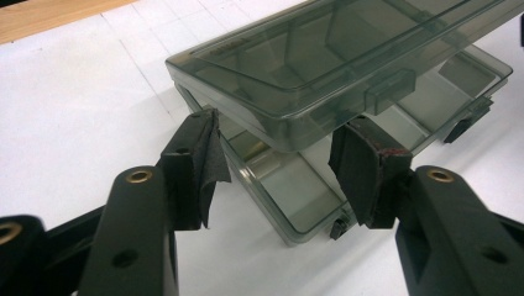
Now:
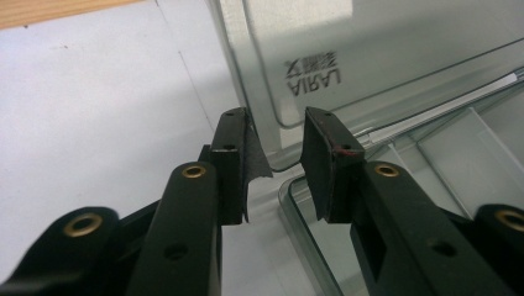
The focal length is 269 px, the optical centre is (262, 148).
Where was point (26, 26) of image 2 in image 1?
[12, 42]
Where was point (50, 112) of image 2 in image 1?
[33, 85]
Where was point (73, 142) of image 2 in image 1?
[51, 98]
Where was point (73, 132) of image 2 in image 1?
[50, 93]
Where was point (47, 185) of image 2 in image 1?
[36, 123]
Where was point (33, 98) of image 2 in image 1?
[21, 79]
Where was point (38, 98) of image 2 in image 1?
[25, 79]
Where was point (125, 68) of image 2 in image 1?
[83, 54]
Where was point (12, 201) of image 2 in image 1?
[14, 134]
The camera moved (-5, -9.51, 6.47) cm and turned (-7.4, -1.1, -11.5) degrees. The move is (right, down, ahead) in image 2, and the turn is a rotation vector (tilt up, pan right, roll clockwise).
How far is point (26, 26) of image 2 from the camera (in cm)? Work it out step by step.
Match in image 1: (12, 42)
Lens distortion: small
Without the rotation = (12, 42) rotated by (7.4, 1.1, 11.5) degrees = (34, -50)
Parallax in y = -50 - 26 = -76 px
Pixels from centre = -50 - 148 = -198 px
Depth = (focal length · move down - pixels from centre · move ahead) / parallax = (269 · (-9.51) - (-198) · 6.47) / (-76) = (-2558.19 - (-1281.06)) / (-76) = -1277.13 / (-76) = 16.8 cm
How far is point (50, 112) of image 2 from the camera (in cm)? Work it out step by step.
Match in image 1: (33, 85)
Lens distortion: small
Without the rotation = (33, 85) rotated by (7.4, 1.1, 11.5) degrees = (52, 2)
Parallax in y = 2 - 112 = -110 px
Pixels from centre = 2 - 148 = -146 px
Depth = (focal length · move down - pixels from centre · move ahead) / parallax = (269 · (-9.51) - (-146) · 6.47) / (-110) = (-2558.19 - (-944.62)) / (-110) = -1613.57 / (-110) = 14.7 cm
